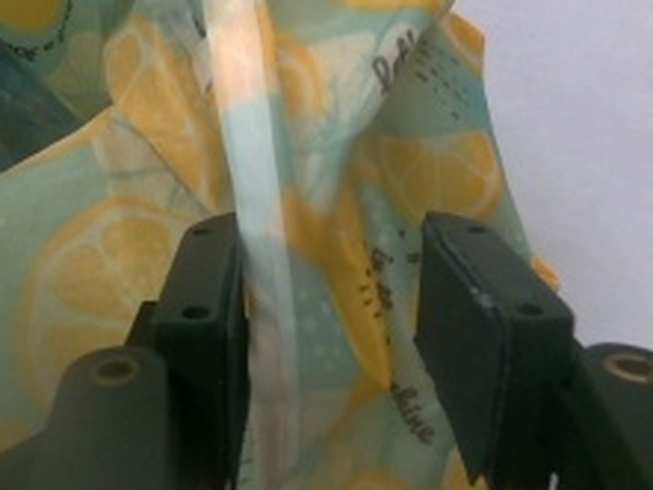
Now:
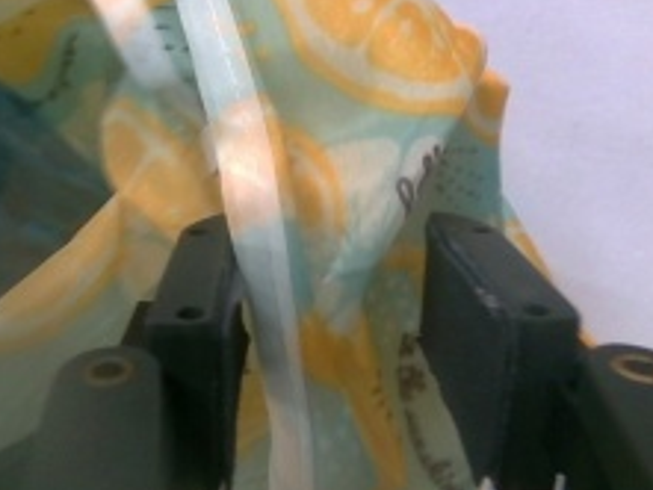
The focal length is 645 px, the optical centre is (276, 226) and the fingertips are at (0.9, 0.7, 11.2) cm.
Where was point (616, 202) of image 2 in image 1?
[567, 144]
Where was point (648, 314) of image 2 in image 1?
[597, 244]
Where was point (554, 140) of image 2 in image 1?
[511, 91]
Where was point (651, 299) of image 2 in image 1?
[599, 231]
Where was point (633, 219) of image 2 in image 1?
[583, 160]
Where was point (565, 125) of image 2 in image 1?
[521, 77]
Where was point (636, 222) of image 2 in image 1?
[586, 162]
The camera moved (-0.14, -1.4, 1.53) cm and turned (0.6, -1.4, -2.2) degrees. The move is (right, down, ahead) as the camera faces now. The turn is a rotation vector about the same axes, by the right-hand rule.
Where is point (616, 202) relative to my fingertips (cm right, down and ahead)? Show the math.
Same point in image 1: (567, 144)
Lens distortion: small
Without the rotation = (567, 144) rotated by (-0.6, 1.4, 2.2) degrees = (589, 162)
Disparity in y = 162 - 202 = -40 px
Pixels from centre = 162 - 226 = -64 px
Depth = (focal length · move down - pixels from centre · move ahead) / disparity = (645 · (-1.4) - (-64) · 1.53) / (-40) = (-903 - (-97.92)) / (-40) = -805.08 / (-40) = 20.1 cm
Right of the camera = (x - centre x) · depth / focal length = (616 - 276) · 20.1 / 645 = 10.6 cm
Down from the camera = (y - centre y) · depth / focal length = (202 - 226) · 20.1 / 645 = -0.7 cm
Offset = (right, down, depth) - fingertips = (10.6, -0.7, 20.1) - (0.9, 0.7, 11.2) = (9.7, -1.4, 8.9) cm
Between the fingers? no
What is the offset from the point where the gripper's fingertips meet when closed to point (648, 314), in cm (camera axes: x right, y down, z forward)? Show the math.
Same point in image 1: (597, 244)
Lens distortion: small
Without the rotation = (597, 244) rotated by (-0.6, 1.4, 2.2) degrees = (616, 264)
Disparity in y = 264 - 314 = -50 px
Pixels from centre = 264 - 226 = 38 px
Depth = (focal length · move down - pixels from centre · move ahead) / disparity = (645 · (-1.4) - 38 · 1.53) / (-50) = (-903 - 58.14) / (-50) = -961.14 / (-50) = 19.2 cm
Right of the camera = (x - centre x) · depth / focal length = (648 - 276) · 19.2 / 645 = 11.1 cm
Down from the camera = (y - centre y) · depth / focal length = (314 - 226) · 19.2 / 645 = 2.6 cm
Offset = (right, down, depth) - fingertips = (11.1, 2.6, 19.2) - (0.9, 0.7, 11.2) = (10.2, 1.9, 8.0) cm
Between the fingers? no
